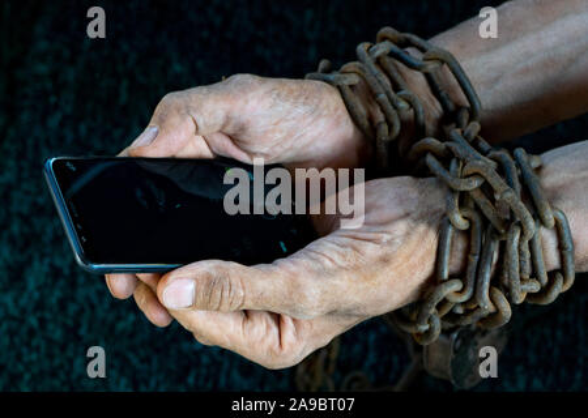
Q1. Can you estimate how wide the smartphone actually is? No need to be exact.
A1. 6 cm

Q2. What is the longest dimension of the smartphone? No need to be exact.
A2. 14 cm

